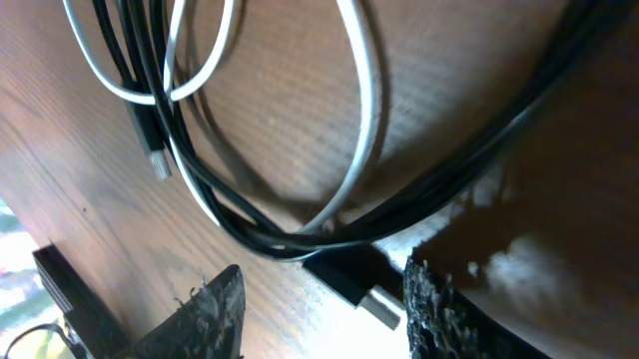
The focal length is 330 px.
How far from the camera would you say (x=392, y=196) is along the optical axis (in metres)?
0.09

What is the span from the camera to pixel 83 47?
159mm

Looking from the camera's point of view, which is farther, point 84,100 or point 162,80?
point 84,100

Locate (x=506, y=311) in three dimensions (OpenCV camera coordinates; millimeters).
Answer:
(49, 34, 82)

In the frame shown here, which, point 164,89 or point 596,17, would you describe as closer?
point 596,17

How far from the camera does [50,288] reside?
0.38m

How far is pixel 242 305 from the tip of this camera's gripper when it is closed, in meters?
0.02

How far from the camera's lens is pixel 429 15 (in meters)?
0.07

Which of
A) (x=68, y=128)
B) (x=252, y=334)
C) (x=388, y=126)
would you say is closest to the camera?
(x=388, y=126)

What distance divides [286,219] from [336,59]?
61 millimetres

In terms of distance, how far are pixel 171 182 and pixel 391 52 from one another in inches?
5.14

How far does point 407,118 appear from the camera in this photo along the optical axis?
82mm

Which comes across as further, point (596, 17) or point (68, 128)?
point (68, 128)

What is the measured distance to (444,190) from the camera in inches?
3.11

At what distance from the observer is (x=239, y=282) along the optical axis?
0.10 meters

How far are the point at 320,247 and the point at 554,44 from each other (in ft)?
0.24

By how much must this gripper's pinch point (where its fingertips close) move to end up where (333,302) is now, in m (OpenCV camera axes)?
(0.007, 0.012, 0.026)

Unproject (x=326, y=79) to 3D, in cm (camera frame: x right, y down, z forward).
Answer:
(0.3, -2.8, 9.2)

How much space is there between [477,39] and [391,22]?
0.02 m

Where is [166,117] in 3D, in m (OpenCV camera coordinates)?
(-0.059, -0.024, 0.126)

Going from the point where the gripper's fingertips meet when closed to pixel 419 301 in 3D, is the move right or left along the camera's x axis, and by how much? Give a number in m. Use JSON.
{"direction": "right", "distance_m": 0.028}

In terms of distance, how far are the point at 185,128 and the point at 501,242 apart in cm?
12.2

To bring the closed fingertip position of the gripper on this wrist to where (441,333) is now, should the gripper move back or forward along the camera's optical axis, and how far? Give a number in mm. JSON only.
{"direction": "back", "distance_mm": 22}

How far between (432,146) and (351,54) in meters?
0.03

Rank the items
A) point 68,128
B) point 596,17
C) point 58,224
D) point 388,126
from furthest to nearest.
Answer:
point 58,224, point 68,128, point 388,126, point 596,17

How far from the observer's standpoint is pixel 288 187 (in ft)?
0.38

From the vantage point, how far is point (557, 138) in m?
0.07
